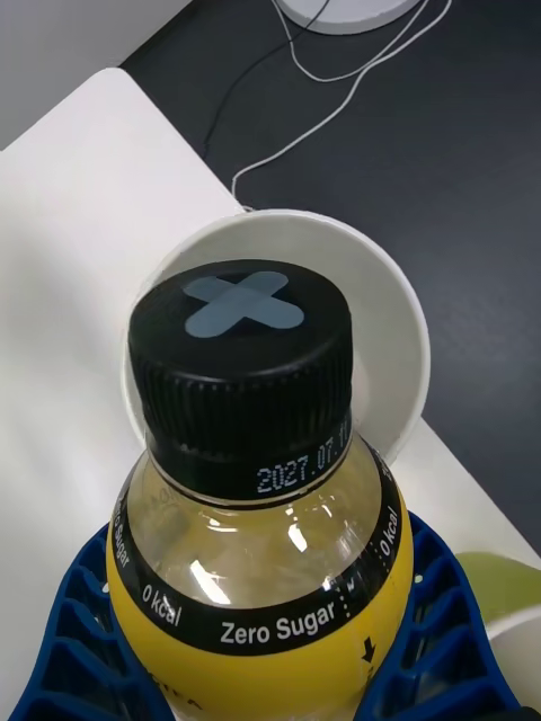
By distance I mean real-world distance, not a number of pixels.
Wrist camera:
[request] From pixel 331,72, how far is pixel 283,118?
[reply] around 221 mm
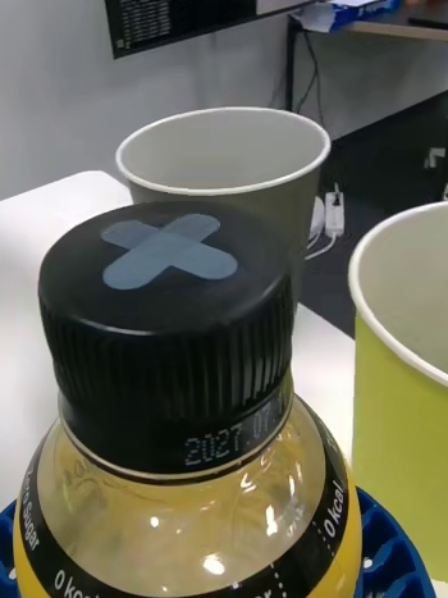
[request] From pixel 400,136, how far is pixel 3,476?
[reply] around 2886 mm
